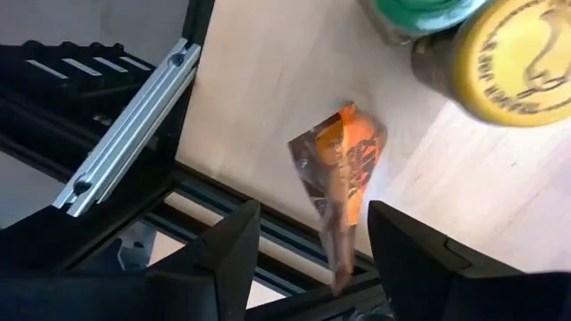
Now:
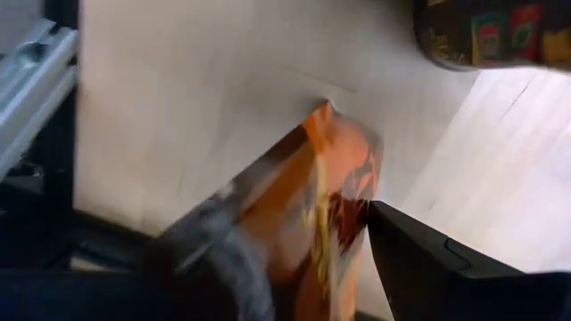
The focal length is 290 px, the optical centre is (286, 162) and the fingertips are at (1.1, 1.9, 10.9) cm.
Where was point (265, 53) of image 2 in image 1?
[317, 69]
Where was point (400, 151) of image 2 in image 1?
[399, 140]
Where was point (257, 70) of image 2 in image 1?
[310, 79]
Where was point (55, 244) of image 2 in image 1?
[165, 181]
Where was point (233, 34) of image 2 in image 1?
[298, 55]
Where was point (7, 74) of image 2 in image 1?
[163, 72]
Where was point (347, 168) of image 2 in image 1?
[360, 138]
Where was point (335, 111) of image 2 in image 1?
[357, 108]
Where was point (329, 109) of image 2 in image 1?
[353, 107]
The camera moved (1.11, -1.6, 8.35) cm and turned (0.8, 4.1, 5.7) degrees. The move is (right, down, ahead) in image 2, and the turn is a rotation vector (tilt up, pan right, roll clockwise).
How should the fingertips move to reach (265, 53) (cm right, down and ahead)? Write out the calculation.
Same point in image 1: (317, 69)
Lens distortion: small
With the camera's turn undone = (317, 69) rotated by (-0.8, -4.1, -5.7) degrees = (287, 72)
Shift in x = 287 - 265 = 22 px
Pixels from centre = 287 - 286 = 1 px
Depth = (focal length * move right - pixels from centre * move ahead) / shift = (290 * 1.11 - 1 * 8.35) / 22 = (321.9 - 8.35) / 22 = 313.55 / 22 = 14.3 cm
Right of the camera = (x - centre x) * depth / focal length = (265 - 286) * 14.3 / 290 = -1.0 cm
Down from the camera = (y - centre y) * depth / focal length = (53 - 162) * 14.3 / 290 = -5.4 cm
From the fingertips = (right, down, depth) - fingertips = (-1.0, -5.4, 14.3) - (1.1, 1.9, 10.9) = (-2.1, -7.3, 3.4) cm
Between the fingers? no
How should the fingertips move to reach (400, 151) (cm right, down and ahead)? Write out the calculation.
Same point in image 1: (399, 140)
Lens distortion: small
With the camera's turn undone = (399, 140) rotated by (-0.8, -4.1, -5.7) degrees = (373, 135)
Shift in x = 373 - 400 = -27 px
Pixels from centre = 373 - 286 = 87 px
Depth = (focal length * move right - pixels from centre * move ahead) / shift = (290 * 1.11 - 87 * 8.35) / (-27) = (321.9 - 726.45) / (-27) = -404.55 / (-27) = 15.0 cm
Right of the camera = (x - centre x) * depth / focal length = (400 - 286) * 15.0 / 290 = 5.9 cm
Down from the camera = (y - centre y) * depth / focal length = (151 - 162) * 15.0 / 290 = -0.6 cm
From the fingertips = (right, down, depth) - fingertips = (5.9, -0.6, 15.0) - (1.1, 1.9, 10.9) = (4.8, -2.5, 4.1) cm
Between the fingers? no
